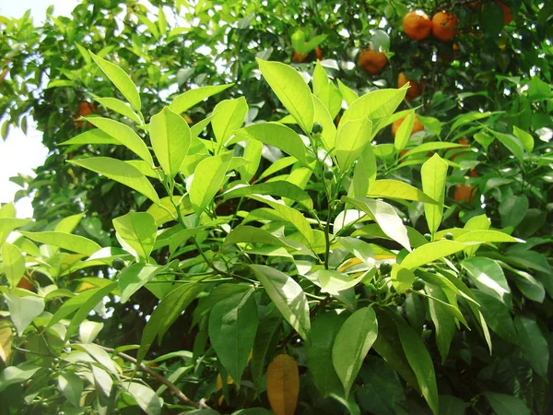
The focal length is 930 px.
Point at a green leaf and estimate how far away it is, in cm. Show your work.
Pixel: (234, 331)
Edges: (234, 381), (237, 294)
Size in pixels = √((237 - 234)² + (381 - 294)²) = 87 px
Real size ≈ 10.2 cm
Depth = focal length × real size / size in pixels = 930 × 10.2 / 87 = 109.0 cm
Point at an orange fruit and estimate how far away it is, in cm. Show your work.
Pixel: (415, 125)
Edges: (392, 126), (423, 125)
Size in pixels = √((423 - 392)² + (126 - 125)²) = 31 px
Real size ≈ 6.5 cm
Depth = focal length × real size / size in pixels = 930 × 6.5 / 31 = 195.0 cm
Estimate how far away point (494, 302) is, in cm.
130.5
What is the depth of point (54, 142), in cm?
227.2
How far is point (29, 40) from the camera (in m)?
2.32
